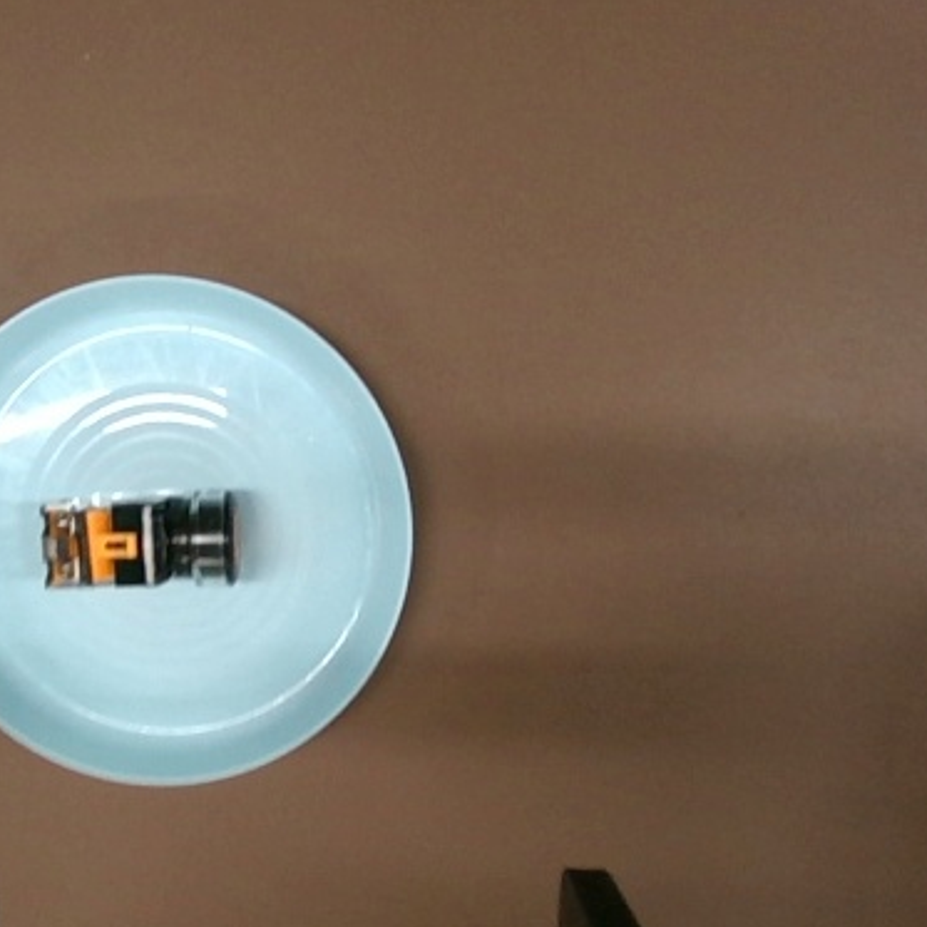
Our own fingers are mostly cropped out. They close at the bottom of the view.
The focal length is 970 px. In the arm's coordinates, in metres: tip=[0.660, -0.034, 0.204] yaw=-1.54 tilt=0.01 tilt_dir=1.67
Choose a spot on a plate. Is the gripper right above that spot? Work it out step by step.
Plate: at (132, 386)
Going straight down, the gripper lands at: (312, 675)
Error right in the image ≈ -0.065 m
Error up in the image ≈ 0.109 m
Image right, in the arm's axes = (cos(yaw), sin(yaw)) = (cos(-1.54), sin(-1.54)) = (0.031, -1.000)
Image up, in the arm's axes = (-sin(yaw), cos(yaw)) = (1.000, 0.031)
Move = error right × image right + error up × image up = -0.065 × (0.031, -1.000) + 0.109 × (1.000, 0.031) = (0.107, 0.068) m
Target = tip + move = (0.660, -0.034) + (0.107, 0.068) = (0.767, 0.034) m
Length of the move = √(0.107² + 0.068²) = 0.127 m
Lined up (within 0.02 m)? 0.127 ≥ 0.02, so no
